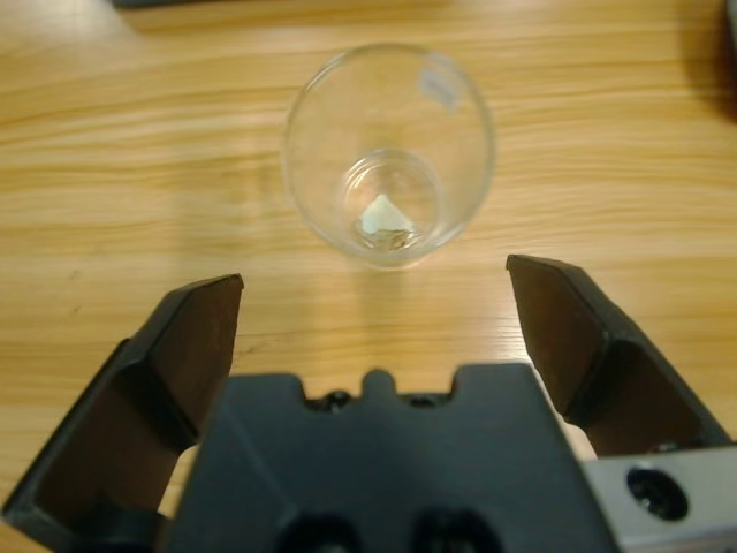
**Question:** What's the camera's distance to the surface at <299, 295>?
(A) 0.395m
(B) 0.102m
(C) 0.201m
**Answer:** (C) 0.201m

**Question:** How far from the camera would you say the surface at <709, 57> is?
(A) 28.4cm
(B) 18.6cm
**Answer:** (B) 18.6cm

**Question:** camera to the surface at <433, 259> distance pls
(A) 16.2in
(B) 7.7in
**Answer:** (B) 7.7in

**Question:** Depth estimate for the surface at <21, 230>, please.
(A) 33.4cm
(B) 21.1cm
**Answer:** (B) 21.1cm

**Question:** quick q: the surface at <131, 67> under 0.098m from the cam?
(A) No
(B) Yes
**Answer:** (A) No

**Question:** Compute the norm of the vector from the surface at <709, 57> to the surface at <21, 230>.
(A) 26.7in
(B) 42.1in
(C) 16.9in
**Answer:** (C) 16.9in

